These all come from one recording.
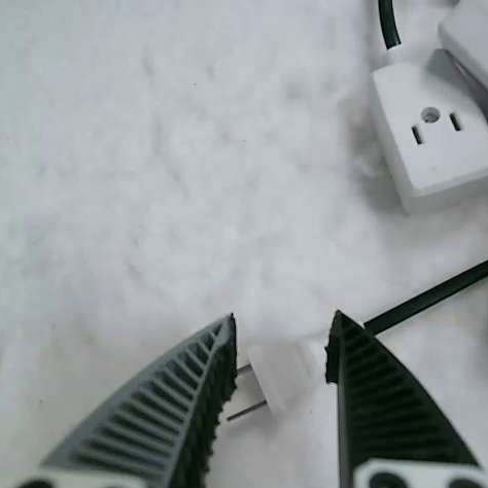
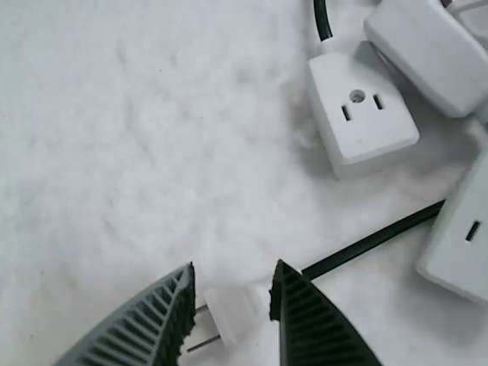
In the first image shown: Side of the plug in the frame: right.
